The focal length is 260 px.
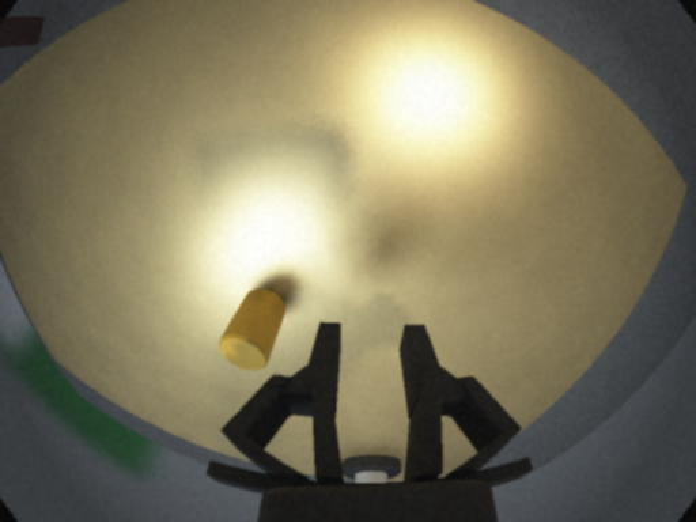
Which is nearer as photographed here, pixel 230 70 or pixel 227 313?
pixel 230 70

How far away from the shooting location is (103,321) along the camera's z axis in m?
0.198

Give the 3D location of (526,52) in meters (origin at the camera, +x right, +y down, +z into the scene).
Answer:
(0.091, -0.106, 0.080)

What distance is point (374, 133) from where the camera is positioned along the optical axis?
0.111 meters

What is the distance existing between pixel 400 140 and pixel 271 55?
0.075 m

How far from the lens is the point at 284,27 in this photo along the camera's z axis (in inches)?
3.35

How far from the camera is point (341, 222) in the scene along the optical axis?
0.436 feet

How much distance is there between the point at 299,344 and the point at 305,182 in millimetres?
114

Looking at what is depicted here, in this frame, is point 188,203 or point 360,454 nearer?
point 188,203

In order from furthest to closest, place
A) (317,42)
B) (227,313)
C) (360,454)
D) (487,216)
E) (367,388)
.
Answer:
1. (360,454)
2. (367,388)
3. (227,313)
4. (487,216)
5. (317,42)

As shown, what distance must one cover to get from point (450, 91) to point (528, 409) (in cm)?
34.4

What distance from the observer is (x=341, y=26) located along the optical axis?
0.085m

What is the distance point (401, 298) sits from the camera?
15.4 cm

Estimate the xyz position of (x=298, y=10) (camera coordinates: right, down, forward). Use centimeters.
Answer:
(-2.3, -11.7, 8.0)

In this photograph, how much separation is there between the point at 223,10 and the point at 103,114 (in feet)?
0.348

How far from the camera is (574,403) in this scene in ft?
4.949

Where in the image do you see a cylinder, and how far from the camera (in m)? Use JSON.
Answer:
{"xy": [253, 329], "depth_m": 0.125}

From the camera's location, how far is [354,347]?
17.7 cm
